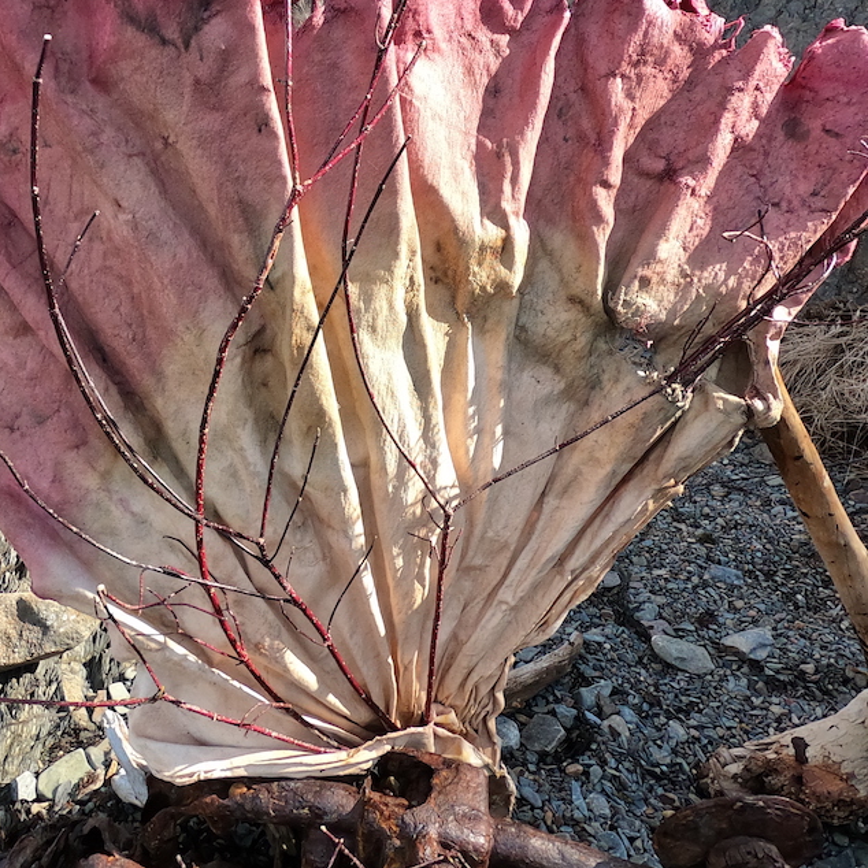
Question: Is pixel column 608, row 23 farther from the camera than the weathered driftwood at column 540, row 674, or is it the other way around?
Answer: the weathered driftwood at column 540, row 674

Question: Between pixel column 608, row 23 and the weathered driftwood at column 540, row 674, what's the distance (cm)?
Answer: about 72.9 cm

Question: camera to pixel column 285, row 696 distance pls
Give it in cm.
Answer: about 74.6 cm

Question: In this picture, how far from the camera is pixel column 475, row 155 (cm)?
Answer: about 69.8 cm

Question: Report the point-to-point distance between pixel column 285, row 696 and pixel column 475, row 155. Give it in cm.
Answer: about 42.4 cm

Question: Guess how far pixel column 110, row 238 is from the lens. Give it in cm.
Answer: about 66.8 cm

